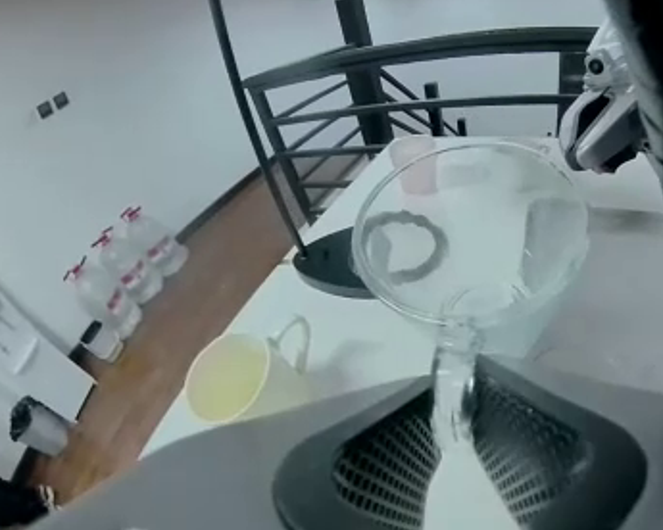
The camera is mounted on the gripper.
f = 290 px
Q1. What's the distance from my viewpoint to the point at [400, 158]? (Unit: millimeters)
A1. 427

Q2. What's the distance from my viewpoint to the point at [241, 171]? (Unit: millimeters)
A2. 2638

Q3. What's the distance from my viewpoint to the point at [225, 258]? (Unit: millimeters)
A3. 2067

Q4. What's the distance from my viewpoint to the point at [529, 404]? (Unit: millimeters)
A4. 66

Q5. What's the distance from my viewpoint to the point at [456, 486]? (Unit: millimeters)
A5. 193

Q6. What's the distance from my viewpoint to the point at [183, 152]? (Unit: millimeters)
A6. 2221

